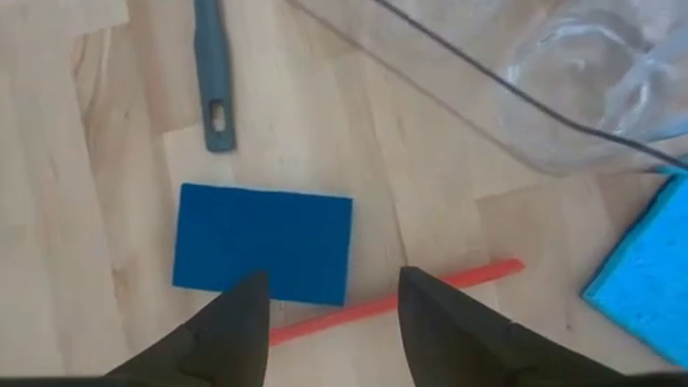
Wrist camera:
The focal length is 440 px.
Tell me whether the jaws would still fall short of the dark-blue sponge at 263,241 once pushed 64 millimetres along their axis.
Yes
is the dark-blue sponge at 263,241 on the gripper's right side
No
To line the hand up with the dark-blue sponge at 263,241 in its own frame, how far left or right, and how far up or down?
Left 30 millimetres; down 53 millimetres
